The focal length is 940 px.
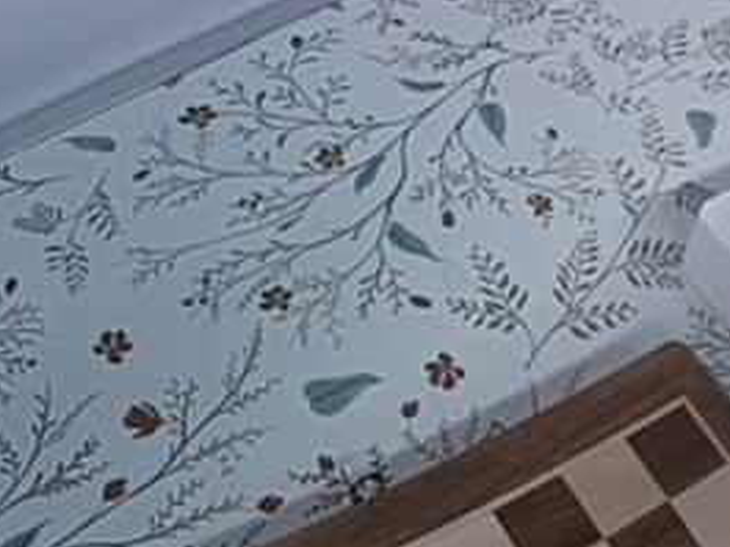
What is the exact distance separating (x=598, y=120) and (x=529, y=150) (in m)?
0.048

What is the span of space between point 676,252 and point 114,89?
1.004 feet

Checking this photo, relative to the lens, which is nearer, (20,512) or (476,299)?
(20,512)

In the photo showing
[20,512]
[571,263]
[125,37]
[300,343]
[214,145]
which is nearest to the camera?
[20,512]

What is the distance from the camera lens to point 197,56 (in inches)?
20.35

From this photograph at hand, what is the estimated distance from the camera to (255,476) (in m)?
0.362

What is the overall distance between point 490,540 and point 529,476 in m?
0.029

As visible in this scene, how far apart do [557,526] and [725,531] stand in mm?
66

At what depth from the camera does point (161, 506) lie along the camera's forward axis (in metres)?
0.353

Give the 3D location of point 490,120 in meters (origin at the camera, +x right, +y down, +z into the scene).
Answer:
(0.067, -0.079, 0.488)

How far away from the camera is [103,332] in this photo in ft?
1.311

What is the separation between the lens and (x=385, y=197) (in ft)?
1.485

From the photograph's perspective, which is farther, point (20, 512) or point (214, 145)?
point (214, 145)

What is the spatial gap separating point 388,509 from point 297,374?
0.084m

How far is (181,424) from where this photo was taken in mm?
375

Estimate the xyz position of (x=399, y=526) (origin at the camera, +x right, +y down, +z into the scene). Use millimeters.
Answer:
(14, 89, 326)

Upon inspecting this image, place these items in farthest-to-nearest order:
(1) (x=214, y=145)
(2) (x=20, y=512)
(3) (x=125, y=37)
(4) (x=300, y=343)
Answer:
(3) (x=125, y=37) > (1) (x=214, y=145) > (4) (x=300, y=343) > (2) (x=20, y=512)

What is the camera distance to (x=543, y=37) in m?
0.533

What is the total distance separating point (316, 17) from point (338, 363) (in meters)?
0.236

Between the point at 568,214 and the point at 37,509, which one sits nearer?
the point at 37,509

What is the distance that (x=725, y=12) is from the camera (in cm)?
55.8

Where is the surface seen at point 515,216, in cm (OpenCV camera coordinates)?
(7.2, -2.7, 44.9)

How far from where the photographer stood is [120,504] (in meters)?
0.351
